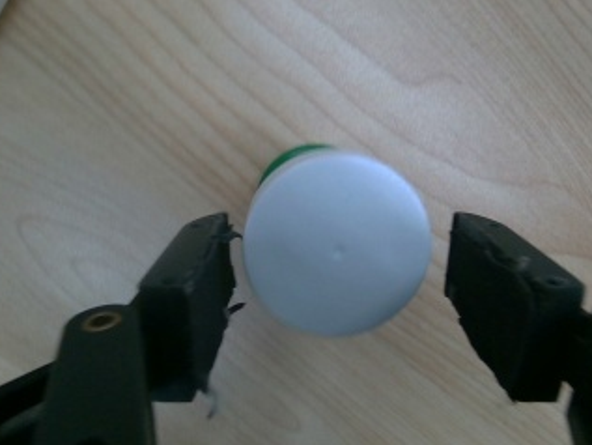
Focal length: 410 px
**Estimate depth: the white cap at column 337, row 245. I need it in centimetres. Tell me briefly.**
The white cap at column 337, row 245 has a depth from the camera of 8.4 centimetres.

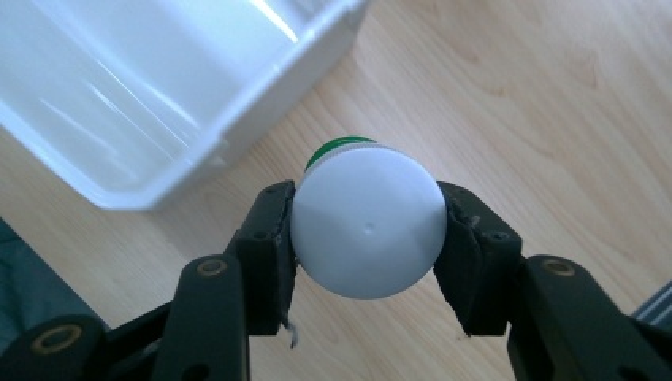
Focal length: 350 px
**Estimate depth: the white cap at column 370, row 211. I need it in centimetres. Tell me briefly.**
The white cap at column 370, row 211 has a depth from the camera of 8.6 centimetres.

